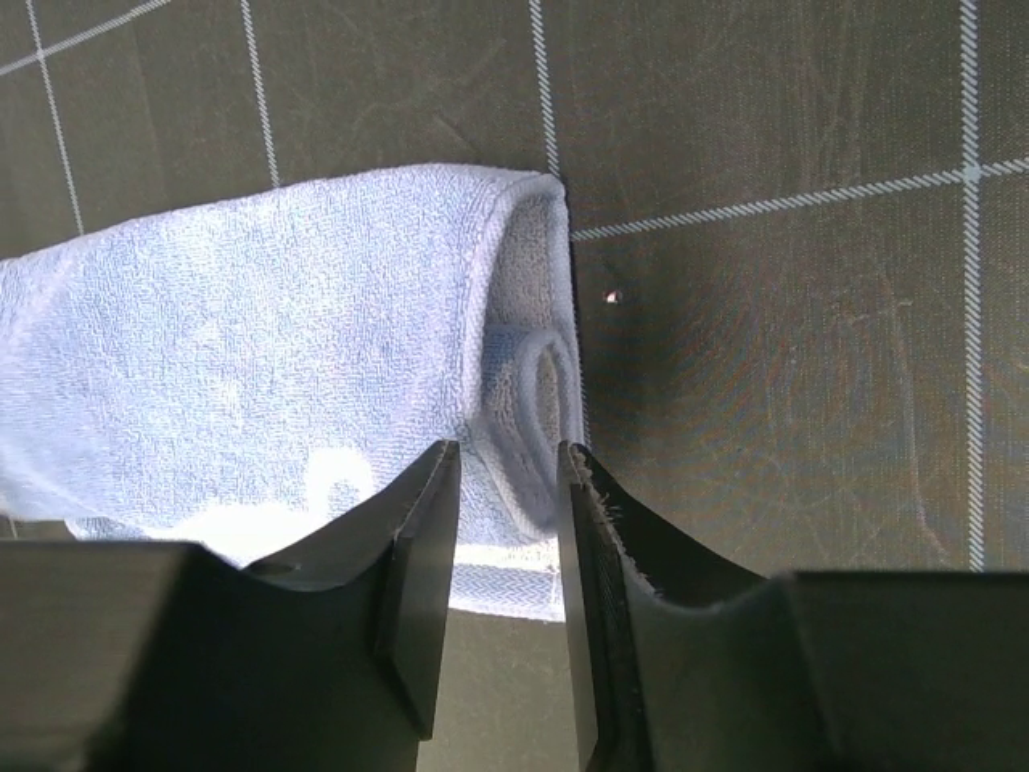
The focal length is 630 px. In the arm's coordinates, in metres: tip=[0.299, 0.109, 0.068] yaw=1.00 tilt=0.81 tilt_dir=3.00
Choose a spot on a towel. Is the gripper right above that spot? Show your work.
Towel: pixel (227, 370)
Spot straight below the gripper: (517, 453)
Gap right in the image: about -0.100 m
Gap up in the image: about 0.014 m
Image right, in the arm's axes = (cos(yaw), sin(yaw)) = (cos(1.00), sin(1.00)) = (0.540, 0.841)
Image up, in the arm's axes = (-sin(yaw), cos(yaw)) = (-0.841, 0.540)
Move = gap right * image right + gap up * image up = -0.100 * (0.540, 0.841) + 0.014 * (-0.841, 0.540) = (-0.066, -0.077) m
Goal = tip + move = (0.299, 0.109) + (-0.066, -0.077) = (0.233, 0.032) m
Distance to move = sqrt((-0.066)^2 + (-0.077)^2) = 0.101 m
Lined up (within 0.02 m)? 0.101 >= 0.02, so no
